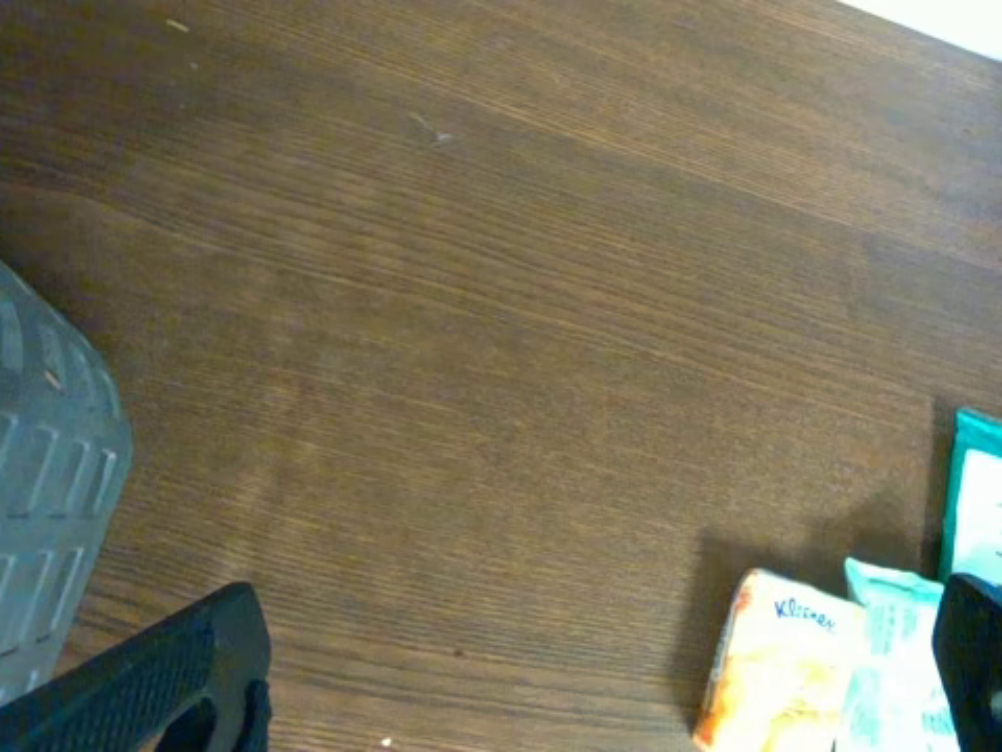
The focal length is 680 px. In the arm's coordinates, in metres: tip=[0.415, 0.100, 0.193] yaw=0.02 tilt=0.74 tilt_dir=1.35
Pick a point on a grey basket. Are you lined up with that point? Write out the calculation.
Grey basket: at (34, 448)
Going straight down, the gripper lands at: (499, 577)
Offset right in the image ~ -0.137 m
Offset up in the image ~ 0.036 m
Image right, in the arm's axes = (cos(yaw), sin(yaw)) = (cos(0.02), sin(0.02)) = (1.000, 0.020)
Image up, in the arm's axes = (-sin(yaw), cos(yaw)) = (-0.020, 1.000)
Move = offset right * image right + offset up * image up = -0.137 * (1.000, 0.020) + 0.036 * (-0.020, 1.000) = (-0.138, 0.033) m
Goal = tip + move = (0.415, 0.100) + (-0.138, 0.033) = (0.277, 0.133) m
Length of the move = sqrt((-0.138)**2 + 0.033**2) = 0.142 m
Lined up (within 0.02 m)? 0.142 >= 0.02, so no
